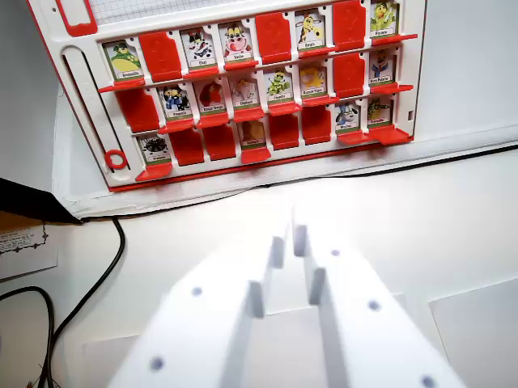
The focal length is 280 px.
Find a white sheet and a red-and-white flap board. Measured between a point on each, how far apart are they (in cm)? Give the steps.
White sheet: at (481, 331), depth ≈ 24.1 cm
Red-and-white flap board: at (81, 97), depth ≈ 24.1 cm
Offset in the image plane ≈ 40.1 cm
Depth offset = 24.1 − 24.1 = 0.0 cm
Distance = √(offset in the image plane² + depth offset²) = √(40.1² + 0.0²) = 40.1 cm
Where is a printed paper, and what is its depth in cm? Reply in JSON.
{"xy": [24, 247], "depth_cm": 28.4}
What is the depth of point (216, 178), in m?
0.287
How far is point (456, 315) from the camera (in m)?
0.247
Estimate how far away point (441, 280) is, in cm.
25.9
